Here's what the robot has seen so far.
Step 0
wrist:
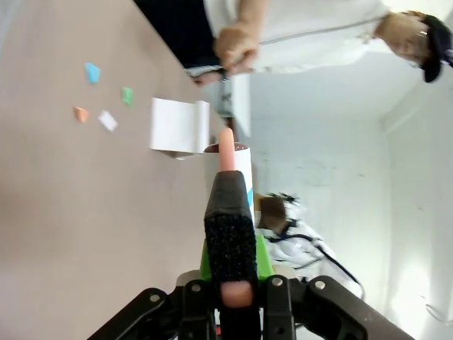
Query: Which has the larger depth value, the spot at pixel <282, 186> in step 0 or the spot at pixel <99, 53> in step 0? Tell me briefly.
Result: The spot at pixel <282, 186> in step 0 sits farther back.
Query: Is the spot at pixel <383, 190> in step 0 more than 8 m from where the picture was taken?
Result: no
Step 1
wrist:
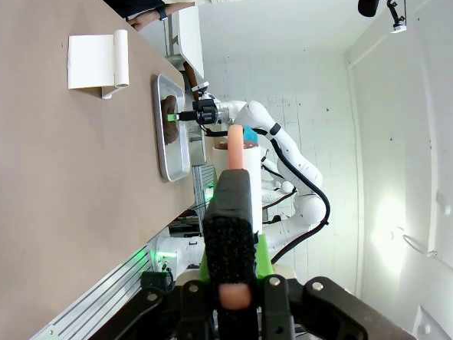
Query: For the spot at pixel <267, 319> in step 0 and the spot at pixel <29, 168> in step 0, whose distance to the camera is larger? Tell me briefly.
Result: The spot at pixel <29, 168> in step 0 is the farther one.
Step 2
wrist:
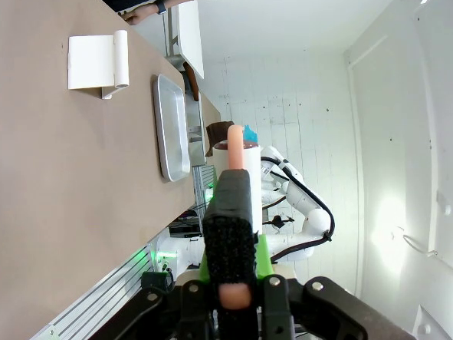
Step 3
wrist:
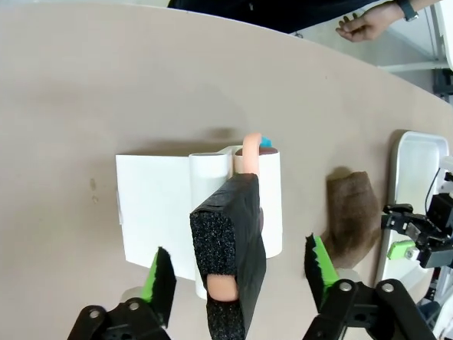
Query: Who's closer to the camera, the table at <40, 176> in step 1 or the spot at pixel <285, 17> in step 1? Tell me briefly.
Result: The table at <40, 176> in step 1, by the look of it.
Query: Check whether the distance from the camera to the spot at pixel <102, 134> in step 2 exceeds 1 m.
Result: no
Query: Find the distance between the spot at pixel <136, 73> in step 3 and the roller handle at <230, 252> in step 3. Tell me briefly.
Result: About 0.194 m, straight-line.
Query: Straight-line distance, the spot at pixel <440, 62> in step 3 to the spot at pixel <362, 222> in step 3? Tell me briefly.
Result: Close to 1.121 m.
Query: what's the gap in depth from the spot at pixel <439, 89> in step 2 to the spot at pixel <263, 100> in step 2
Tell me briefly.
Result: by 2.525 m
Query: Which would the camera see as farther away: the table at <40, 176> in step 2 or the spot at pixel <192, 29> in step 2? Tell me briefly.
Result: The spot at pixel <192, 29> in step 2 is farther.
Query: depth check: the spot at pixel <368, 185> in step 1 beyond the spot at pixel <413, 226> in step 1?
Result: yes
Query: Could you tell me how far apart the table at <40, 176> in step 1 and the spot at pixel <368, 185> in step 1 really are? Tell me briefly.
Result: Best guess: 3.897 m.
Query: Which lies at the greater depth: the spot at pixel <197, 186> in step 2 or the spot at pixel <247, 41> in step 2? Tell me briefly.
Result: Looks like the spot at pixel <247, 41> in step 2.
